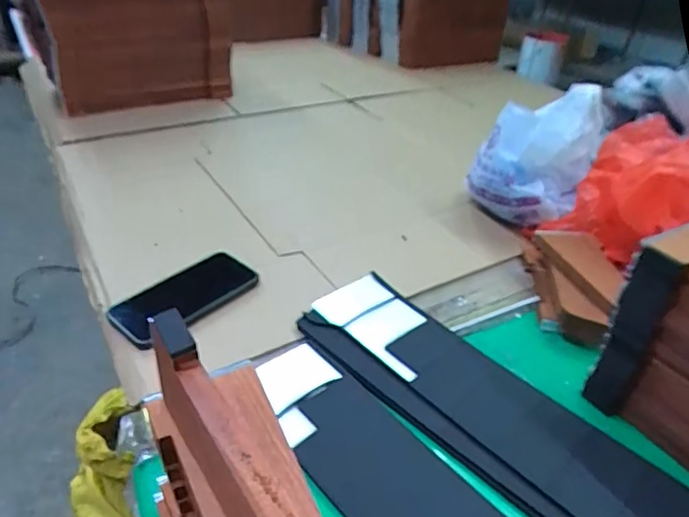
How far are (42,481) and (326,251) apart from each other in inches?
35.67

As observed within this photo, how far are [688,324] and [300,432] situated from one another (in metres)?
0.337

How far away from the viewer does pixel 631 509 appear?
402mm

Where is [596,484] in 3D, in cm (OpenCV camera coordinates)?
(20.5, 18.3, 41.7)

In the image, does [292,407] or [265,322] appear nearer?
[292,407]

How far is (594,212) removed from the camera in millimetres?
688

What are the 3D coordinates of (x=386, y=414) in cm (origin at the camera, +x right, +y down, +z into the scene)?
(3.9, 14.5, 47.7)

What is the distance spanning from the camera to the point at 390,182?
4.729 feet

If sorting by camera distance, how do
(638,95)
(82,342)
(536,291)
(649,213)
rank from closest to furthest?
(649,213)
(536,291)
(638,95)
(82,342)

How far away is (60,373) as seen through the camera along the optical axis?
1.460m

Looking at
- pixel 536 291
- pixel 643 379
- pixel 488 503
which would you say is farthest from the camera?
pixel 536 291

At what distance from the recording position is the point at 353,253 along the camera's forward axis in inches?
62.42

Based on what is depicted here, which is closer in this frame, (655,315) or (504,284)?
(655,315)

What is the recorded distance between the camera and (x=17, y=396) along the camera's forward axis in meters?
1.385

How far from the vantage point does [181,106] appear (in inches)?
43.12

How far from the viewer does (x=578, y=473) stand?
0.423m

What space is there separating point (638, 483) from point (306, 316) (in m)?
0.344

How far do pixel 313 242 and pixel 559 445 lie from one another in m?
1.134

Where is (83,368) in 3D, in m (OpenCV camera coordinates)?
(-0.741, 0.313, 1.459)

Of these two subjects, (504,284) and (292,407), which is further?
(504,284)

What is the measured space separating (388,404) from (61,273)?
1592 mm

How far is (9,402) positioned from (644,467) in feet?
4.900

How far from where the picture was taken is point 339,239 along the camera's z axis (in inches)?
61.05
